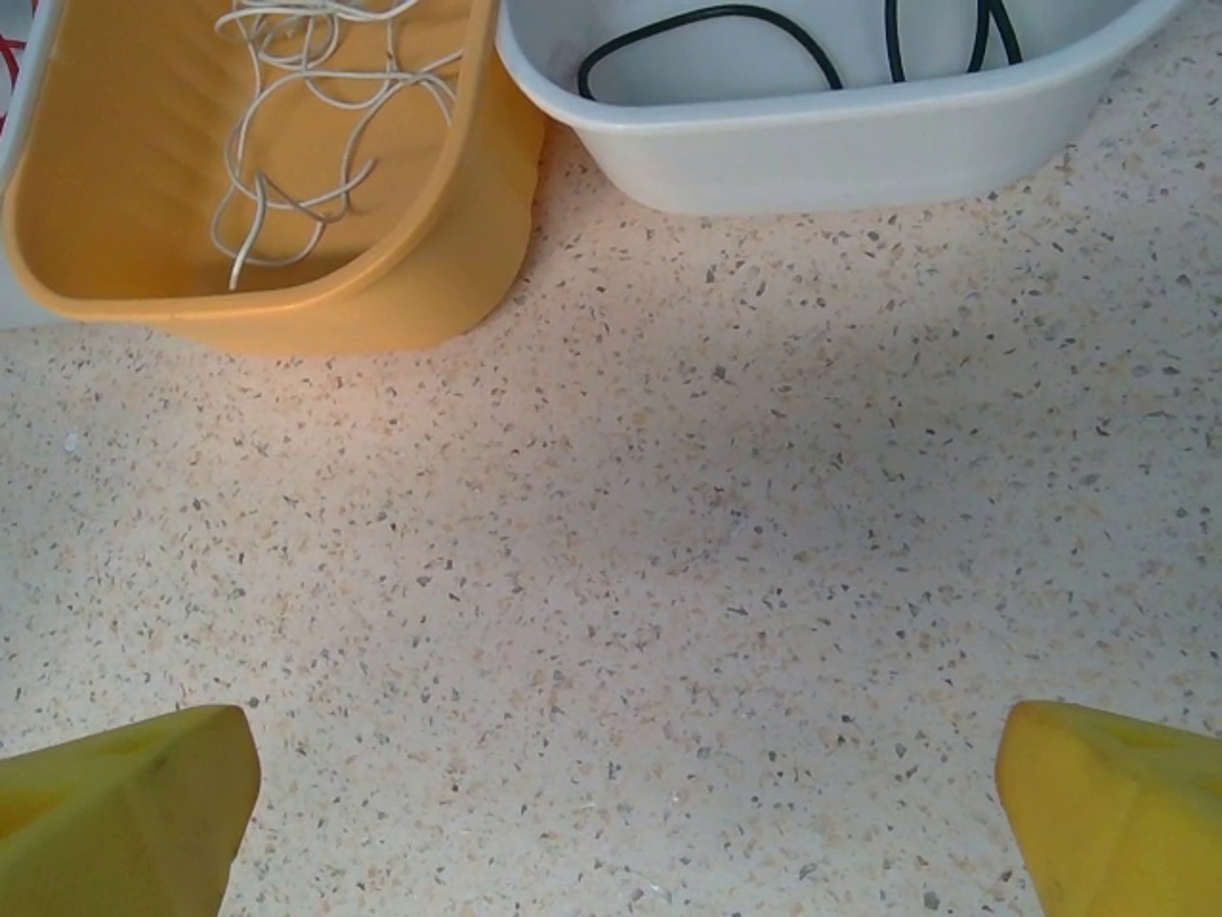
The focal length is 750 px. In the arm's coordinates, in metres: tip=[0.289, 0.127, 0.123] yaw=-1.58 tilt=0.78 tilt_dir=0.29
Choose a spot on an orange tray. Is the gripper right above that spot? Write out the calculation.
Orange tray: pixel (440, 247)
Where the gripper would land: (743, 707)
Error right in the image ≈ -0.063 m
Error up in the image ≈ 0.114 m
Image right, in the arm's axes = (cos(yaw), sin(yaw)) = (cos(-1.58), sin(-1.58)) = (-0.009, -1.000)
Image up, in the arm's axes = (-sin(yaw), cos(yaw)) = (1.000, -0.009)
Move = error right · image right + error up · image up = -0.063 · (-0.009, -1.000) + 0.114 · (1.000, -0.009) = (0.115, 0.062) m
Goal = tip + move = (0.289, 0.127) + (0.115, 0.062) = (0.404, 0.189) m
Length of the move = √(0.115² + 0.062²) = 0.131 m
Lined up (within 0.02 m)? 0.131 ≥ 0.02, so no
